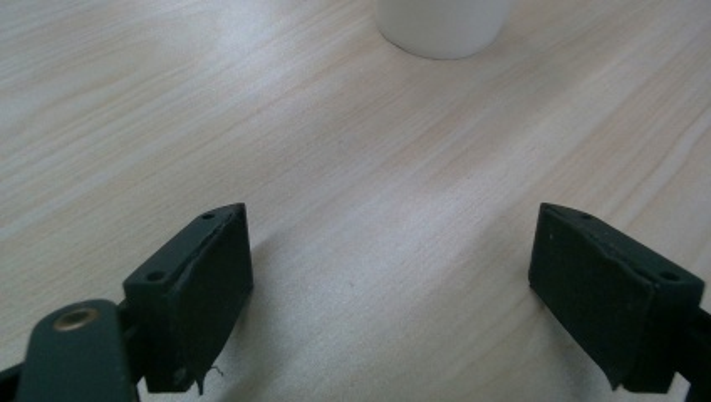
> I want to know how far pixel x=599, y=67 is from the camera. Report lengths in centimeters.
about 15.3cm
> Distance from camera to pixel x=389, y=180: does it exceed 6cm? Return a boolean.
true
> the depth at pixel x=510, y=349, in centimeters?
about 10.0cm
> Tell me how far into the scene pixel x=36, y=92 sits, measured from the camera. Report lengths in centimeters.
about 14.0cm
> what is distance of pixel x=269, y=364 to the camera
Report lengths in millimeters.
about 100mm
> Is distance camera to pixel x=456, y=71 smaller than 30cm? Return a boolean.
true
